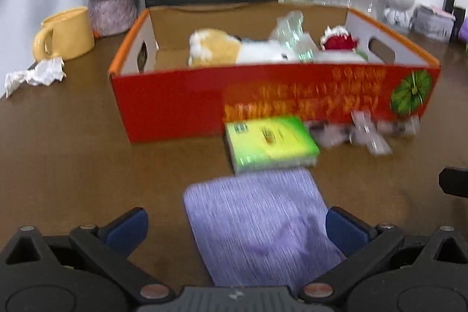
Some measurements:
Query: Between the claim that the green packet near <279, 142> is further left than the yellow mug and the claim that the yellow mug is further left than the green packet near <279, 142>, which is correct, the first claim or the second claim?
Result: the second claim
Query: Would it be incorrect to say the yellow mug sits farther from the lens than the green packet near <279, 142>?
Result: no
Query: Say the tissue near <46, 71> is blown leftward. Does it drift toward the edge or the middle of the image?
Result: the edge
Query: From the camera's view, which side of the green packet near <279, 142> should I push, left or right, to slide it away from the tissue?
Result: left
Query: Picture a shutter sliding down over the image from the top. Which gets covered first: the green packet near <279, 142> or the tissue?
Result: the tissue
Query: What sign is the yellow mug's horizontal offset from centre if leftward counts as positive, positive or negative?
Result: positive
